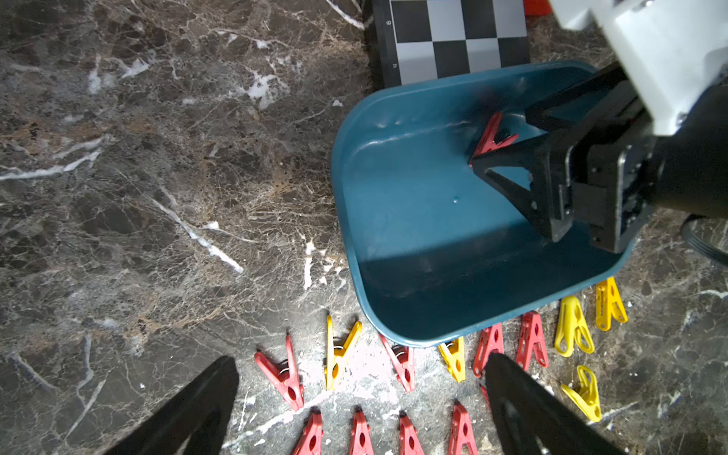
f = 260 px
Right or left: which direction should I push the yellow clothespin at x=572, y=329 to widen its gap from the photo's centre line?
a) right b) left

a)

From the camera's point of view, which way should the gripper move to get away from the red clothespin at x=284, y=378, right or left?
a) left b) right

b)

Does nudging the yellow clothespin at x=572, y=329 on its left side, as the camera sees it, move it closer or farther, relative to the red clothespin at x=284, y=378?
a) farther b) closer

a)

